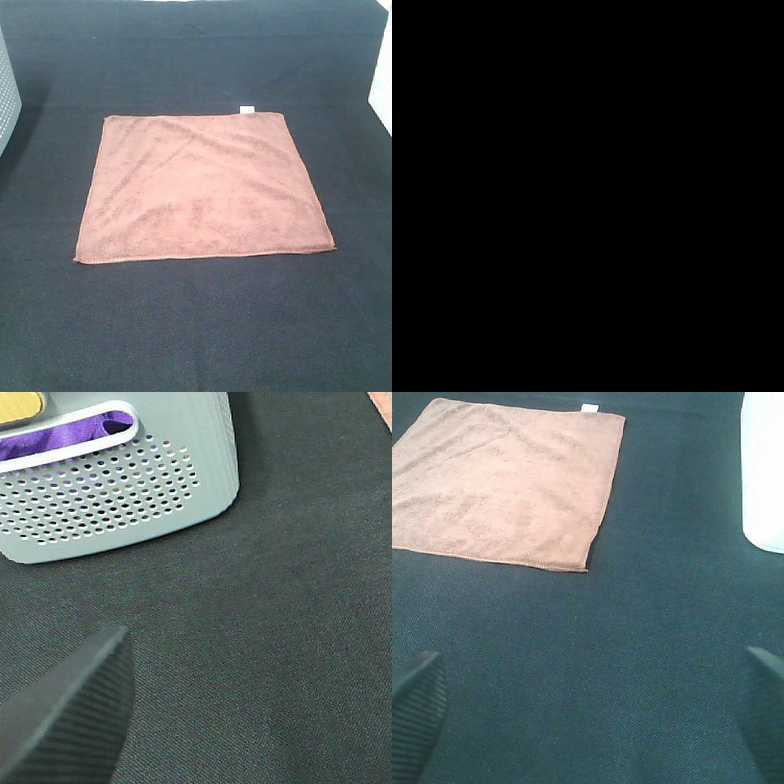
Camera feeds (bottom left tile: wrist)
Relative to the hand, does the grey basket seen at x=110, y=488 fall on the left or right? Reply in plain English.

To line up with the grey basket seen at x=110, y=488, the gripper must shift left.

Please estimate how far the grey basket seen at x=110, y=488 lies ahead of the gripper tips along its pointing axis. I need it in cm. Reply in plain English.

Projected onto the approach axis, the distance from the fingertips to the grey basket seen at x=110, y=488 comes to 28.4 cm.

